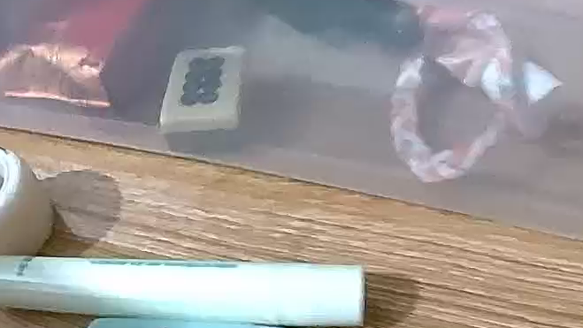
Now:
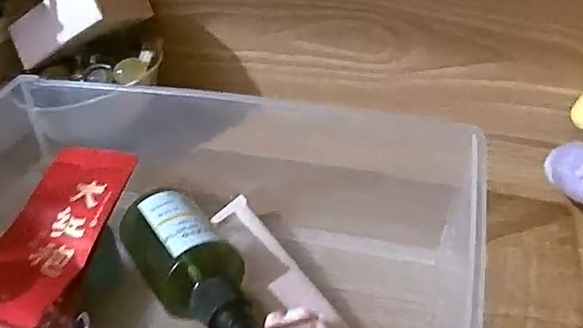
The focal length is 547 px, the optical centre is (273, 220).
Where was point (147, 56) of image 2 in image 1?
out of view
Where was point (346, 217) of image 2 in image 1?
out of view
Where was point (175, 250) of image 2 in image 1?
out of view
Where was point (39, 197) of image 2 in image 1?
out of view
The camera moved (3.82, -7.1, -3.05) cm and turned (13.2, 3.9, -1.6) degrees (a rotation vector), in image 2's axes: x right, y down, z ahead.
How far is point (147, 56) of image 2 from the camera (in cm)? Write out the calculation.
In image 1: out of view, so can't triangulate
Depth ≈ 33.4 cm
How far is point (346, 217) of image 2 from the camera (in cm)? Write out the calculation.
In image 1: out of view, so can't triangulate
Depth ≈ 28.6 cm
